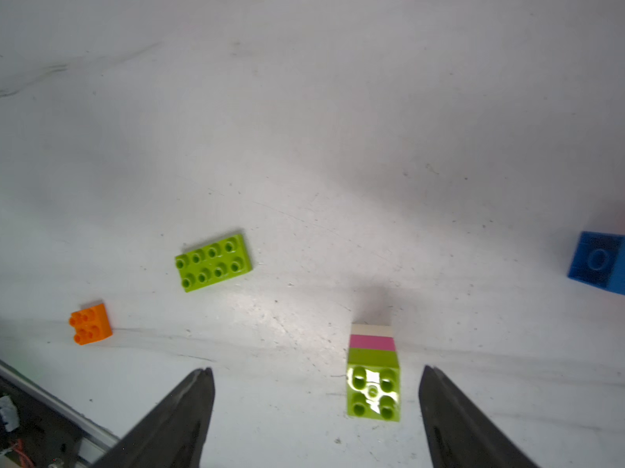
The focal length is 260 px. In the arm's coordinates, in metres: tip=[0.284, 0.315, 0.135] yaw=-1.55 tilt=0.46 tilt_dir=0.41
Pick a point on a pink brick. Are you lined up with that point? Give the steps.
Pink brick: pixel (364, 342)
Going straight down, the gripper lands at: (347, 294)
Offset right in the picture ~ 0.015 m
Offset up in the picture ~ -0.022 m
Picture right, in the arm's axes = (cos(yaw), sin(yaw)) = (cos(-1.55), sin(-1.55)) = (0.021, -1.000)
Picture up, in the arm's axes = (-sin(yaw), cos(yaw)) = (1.000, 0.021)
Move = offset right * picture right + offset up * picture up = 0.015 * (0.021, -1.000) + (-0.022) * (1.000, 0.021) = (-0.022, -0.015) m
New position = tip + move = (0.284, 0.315) + (-0.022, -0.015) = (0.262, 0.300) m
Distance to move = sqrt((-0.022)**2 + (-0.015)**2) = 0.027 m
Lined up (within 0.02 m)? 0.027 >= 0.02, so no
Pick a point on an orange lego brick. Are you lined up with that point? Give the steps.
Orange lego brick: pixel (88, 320)
Going straight down, the gripper lands at: (347, 294)
Offset right in the picture ~ -0.243 m
Offset up in the picture ~ -0.035 m
Picture right, in the arm's axes = (cos(yaw), sin(yaw)) = (cos(-1.55), sin(-1.55)) = (0.021, -1.000)
Picture up, in the arm's axes = (-sin(yaw), cos(yaw)) = (1.000, 0.021)
Move = offset right * picture right + offset up * picture up = -0.243 * (0.021, -1.000) + (-0.035) * (1.000, 0.021) = (-0.040, 0.242) m
New position = tip + move = (0.284, 0.315) + (-0.040, 0.242) = (0.244, 0.557) m
Distance to move = sqrt((-0.040)**2 + 0.242**2) = 0.245 m
Lined up (within 0.02 m)? 0.245 >= 0.02, so no
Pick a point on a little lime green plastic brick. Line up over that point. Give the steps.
Little lime green plastic brick: pixel (218, 262)
Going straight down, the gripper lands at: (347, 294)
Offset right in the picture ~ -0.108 m
Offset up in the picture ~ 0.022 m
Picture right, in the arm's axes = (cos(yaw), sin(yaw)) = (cos(-1.55), sin(-1.55)) = (0.021, -1.000)
Picture up, in the arm's axes = (-sin(yaw), cos(yaw)) = (1.000, 0.021)
Move = offset right * picture right + offset up * picture up = -0.108 * (0.021, -1.000) + 0.022 * (1.000, 0.021) = (0.020, 0.108) m
New position = tip + move = (0.284, 0.315) + (0.020, 0.108) = (0.304, 0.423) m
Distance to move = sqrt(0.020**2 + 0.108**2) = 0.110 m
Lined up before moving (within 0.02 m)? 0.110 >= 0.02, so no
